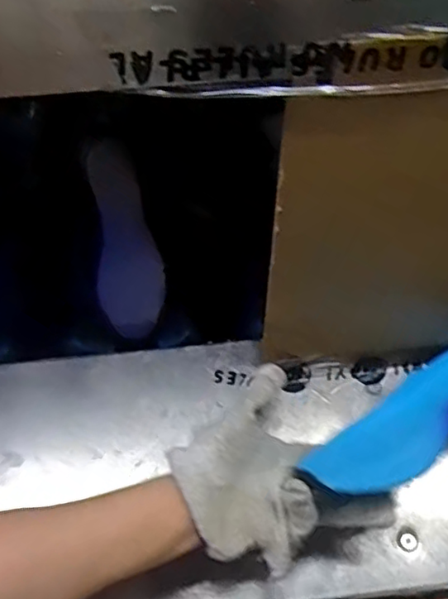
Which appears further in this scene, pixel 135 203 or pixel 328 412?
pixel 135 203

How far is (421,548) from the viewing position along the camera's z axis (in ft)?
1.644

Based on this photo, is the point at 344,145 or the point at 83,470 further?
the point at 83,470

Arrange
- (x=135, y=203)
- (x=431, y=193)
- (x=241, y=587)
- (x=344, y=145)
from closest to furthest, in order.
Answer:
1. (x=344, y=145)
2. (x=431, y=193)
3. (x=241, y=587)
4. (x=135, y=203)

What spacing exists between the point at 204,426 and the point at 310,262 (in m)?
0.192

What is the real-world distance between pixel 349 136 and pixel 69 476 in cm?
37.4

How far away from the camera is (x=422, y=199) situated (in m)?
0.405

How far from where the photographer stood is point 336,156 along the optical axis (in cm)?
37.4

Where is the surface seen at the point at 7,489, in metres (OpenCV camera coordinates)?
(-0.189, 0.166, 0.532)

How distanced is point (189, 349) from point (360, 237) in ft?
0.732

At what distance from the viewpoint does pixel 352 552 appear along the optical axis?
501 millimetres

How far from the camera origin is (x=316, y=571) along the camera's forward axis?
0.493 m

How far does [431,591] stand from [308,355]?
0.218m

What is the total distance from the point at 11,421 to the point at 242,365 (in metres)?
0.218

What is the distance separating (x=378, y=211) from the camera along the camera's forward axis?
1.361ft

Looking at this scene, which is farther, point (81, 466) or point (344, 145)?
point (81, 466)

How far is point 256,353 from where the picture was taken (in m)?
0.590

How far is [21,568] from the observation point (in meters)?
0.374

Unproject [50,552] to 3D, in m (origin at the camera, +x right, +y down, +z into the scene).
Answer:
(-0.111, 0.161, 0.386)

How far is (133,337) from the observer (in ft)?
2.125

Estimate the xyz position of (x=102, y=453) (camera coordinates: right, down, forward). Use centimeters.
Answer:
(-10.9, 13.8, 54.5)

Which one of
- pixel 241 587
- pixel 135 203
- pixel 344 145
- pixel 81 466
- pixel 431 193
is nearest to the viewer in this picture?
pixel 344 145

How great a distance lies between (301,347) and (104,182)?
27.6 centimetres
